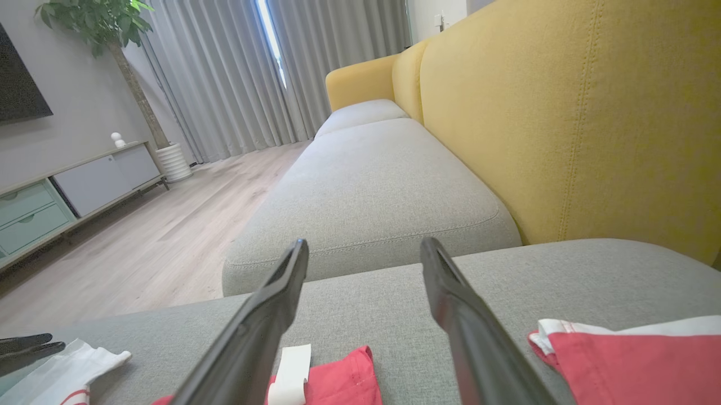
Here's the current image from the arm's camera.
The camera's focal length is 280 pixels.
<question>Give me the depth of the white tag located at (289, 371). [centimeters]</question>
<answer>Around 21.8 cm.</answer>
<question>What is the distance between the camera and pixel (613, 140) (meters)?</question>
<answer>Pixel (613, 140) sits about 0.336 m away.</answer>
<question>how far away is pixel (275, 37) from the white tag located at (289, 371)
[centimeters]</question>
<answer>Just about 361.6 cm.</answer>
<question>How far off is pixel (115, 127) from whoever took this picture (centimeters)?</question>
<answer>Pixel (115, 127) sits about 256.0 cm away.</answer>
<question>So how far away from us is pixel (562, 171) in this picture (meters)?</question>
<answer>I'd estimate 0.385 m.</answer>
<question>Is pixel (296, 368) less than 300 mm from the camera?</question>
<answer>yes</answer>
